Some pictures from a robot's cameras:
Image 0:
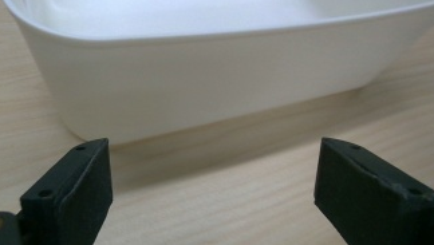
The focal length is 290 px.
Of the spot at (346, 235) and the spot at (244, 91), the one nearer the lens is the spot at (346, 235).
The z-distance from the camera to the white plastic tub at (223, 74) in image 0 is 0.15 m.
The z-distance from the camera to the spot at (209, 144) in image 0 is 0.20 m.
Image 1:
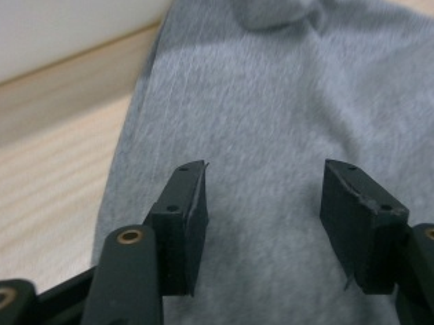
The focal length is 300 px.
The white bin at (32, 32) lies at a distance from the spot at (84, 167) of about 0.06 m.
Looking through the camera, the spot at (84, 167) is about 0.14 m away.
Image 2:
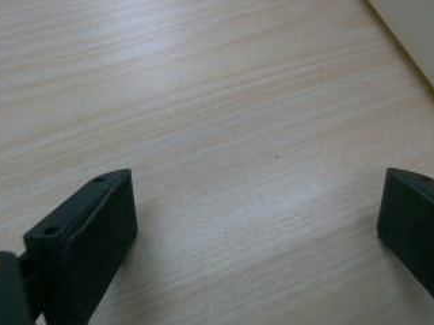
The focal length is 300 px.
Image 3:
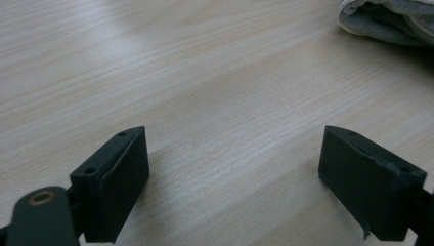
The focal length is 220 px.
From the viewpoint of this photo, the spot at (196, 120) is 0.12 m away.
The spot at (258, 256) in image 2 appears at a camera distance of 0.10 m.
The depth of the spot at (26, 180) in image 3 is 0.10 m.
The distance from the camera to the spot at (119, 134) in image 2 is 0.12 m.
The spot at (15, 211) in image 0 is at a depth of 0.15 m.
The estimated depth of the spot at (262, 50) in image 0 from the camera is 0.14 m.
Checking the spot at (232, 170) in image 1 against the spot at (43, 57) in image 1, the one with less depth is the spot at (232, 170) in image 1.
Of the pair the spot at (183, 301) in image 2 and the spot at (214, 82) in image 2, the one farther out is the spot at (214, 82) in image 2.
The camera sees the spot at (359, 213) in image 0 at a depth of 0.08 m.
